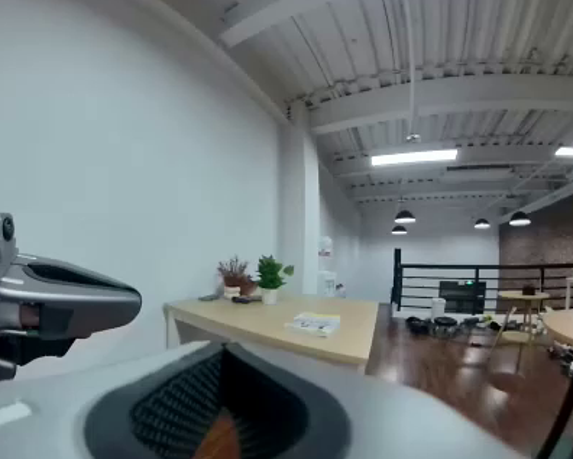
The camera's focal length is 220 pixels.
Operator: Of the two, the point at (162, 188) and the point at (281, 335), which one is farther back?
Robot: The point at (162, 188)
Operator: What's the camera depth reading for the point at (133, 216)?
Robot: 90.1 centimeters
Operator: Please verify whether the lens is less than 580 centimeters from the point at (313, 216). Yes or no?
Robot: Yes
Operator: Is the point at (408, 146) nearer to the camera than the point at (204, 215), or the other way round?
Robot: The point at (204, 215)
